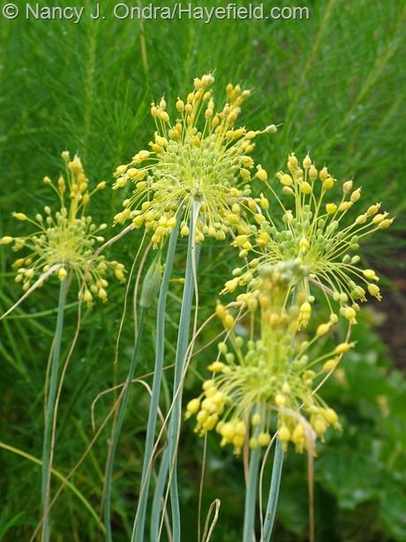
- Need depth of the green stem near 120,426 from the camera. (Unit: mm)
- ~529 millimetres
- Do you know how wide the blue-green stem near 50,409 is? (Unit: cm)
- ~0.4 centimetres
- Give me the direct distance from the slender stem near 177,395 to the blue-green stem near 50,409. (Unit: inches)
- ~3.0 inches
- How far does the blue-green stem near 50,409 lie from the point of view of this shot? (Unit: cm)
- ~52.8 centimetres
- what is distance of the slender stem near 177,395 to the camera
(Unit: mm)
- ~473 millimetres
